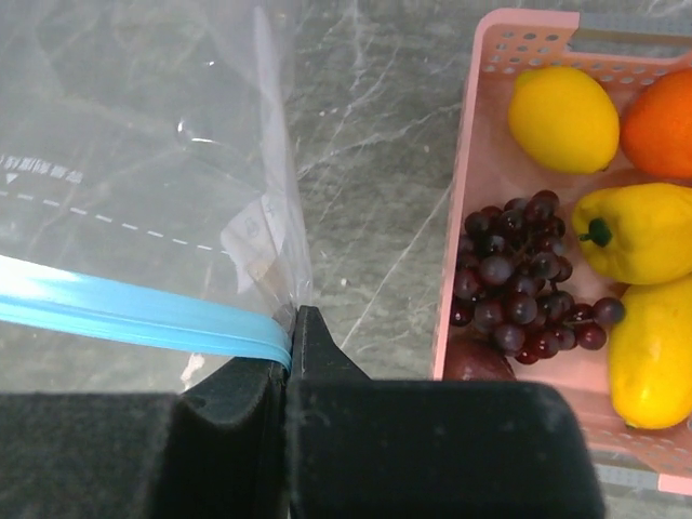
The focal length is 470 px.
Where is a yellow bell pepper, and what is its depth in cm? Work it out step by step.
Position in the image: (649, 226)
Edges: (648, 184), (648, 283)
Span in pixels = 283 - 184 = 99 px
Physical span ≈ 6.7 cm
Depth = focal length × physical span / span in pixels = 470 × 6.7 / 99 = 31.8 cm
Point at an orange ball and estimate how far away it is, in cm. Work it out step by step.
Position in the image: (690, 119)
Edges: (690, 69), (690, 177)
Span in pixels = 177 - 69 = 108 px
Physical span ≈ 7.2 cm
Depth = focal length × physical span / span in pixels = 470 × 7.2 / 108 = 31.3 cm
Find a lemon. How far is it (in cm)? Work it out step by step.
Position in the image: (563, 118)
Edges: (563, 67), (563, 172)
Span in pixels = 172 - 67 = 105 px
Physical span ≈ 7.4 cm
Depth = focal length × physical span / span in pixels = 470 × 7.4 / 105 = 33.1 cm
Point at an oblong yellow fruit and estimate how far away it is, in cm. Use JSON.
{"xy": [662, 351], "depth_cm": 31.8}
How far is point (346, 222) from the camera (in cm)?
39.7
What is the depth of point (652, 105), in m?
0.321
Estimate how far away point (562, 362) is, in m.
0.373
